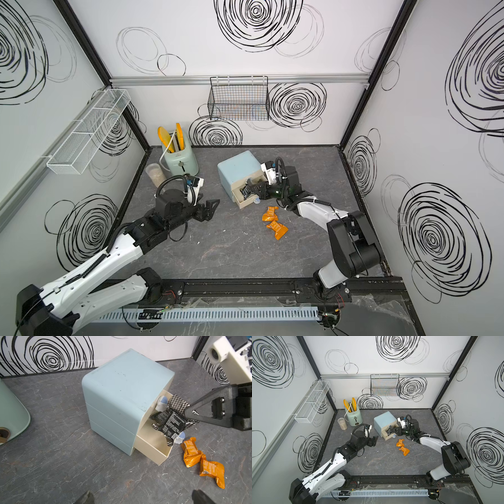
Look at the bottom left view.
Question: how far forward along the gripper's pointing direction is the pale blue chest seen at (120, 391) relative to the finger tips
[1] 0.16 metres [2] 0.11 metres
Answer: 1

Question: How far is it from the fingertips to the lowest drawer seen at (151, 448)?
[1] 0.65 metres [2] 0.32 metres [3] 0.15 metres [4] 0.08 metres
Answer: 3

Question: aim check on the pale blue chest seen at (120, 391), tolerance 0.029 metres
[1] No [2] Yes
Answer: 1

